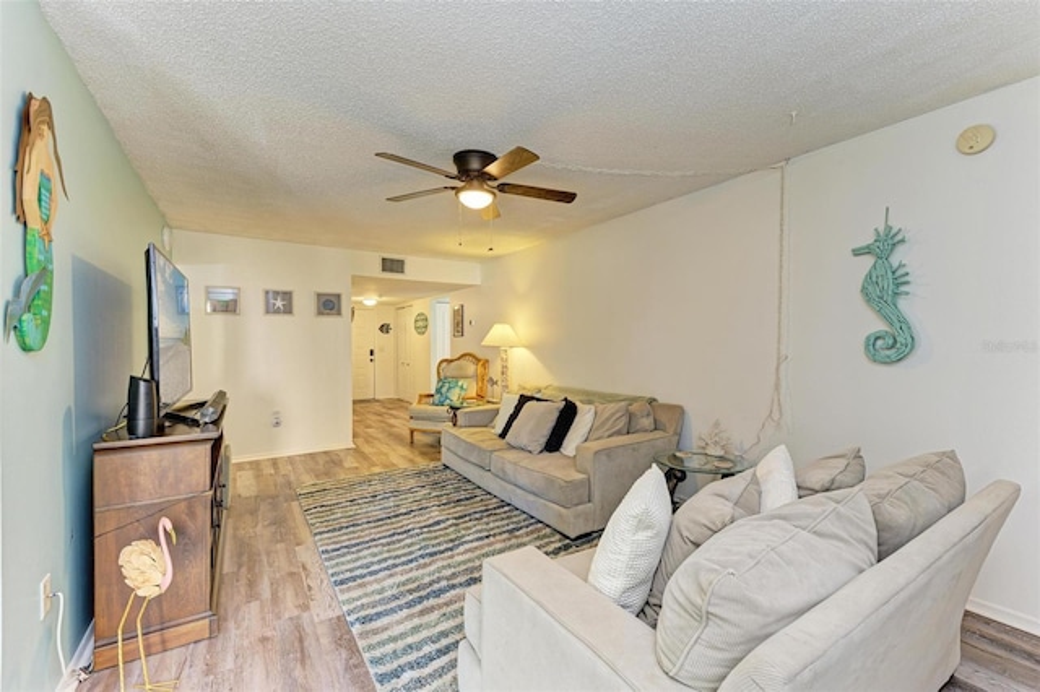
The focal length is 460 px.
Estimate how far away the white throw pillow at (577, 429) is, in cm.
348.6
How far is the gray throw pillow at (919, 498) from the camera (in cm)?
133.5
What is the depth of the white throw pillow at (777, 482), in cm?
144.4
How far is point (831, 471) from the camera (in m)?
1.535
